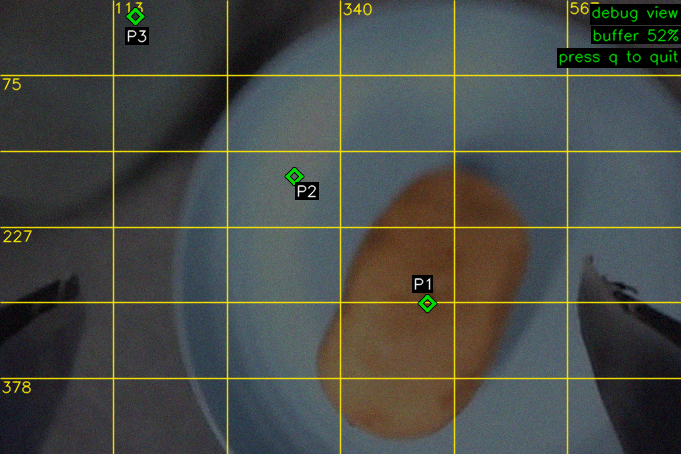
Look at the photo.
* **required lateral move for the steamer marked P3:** Left
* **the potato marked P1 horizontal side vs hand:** Right
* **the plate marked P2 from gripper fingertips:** 15.9 cm
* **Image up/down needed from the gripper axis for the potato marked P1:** Down
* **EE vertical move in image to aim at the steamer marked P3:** Up
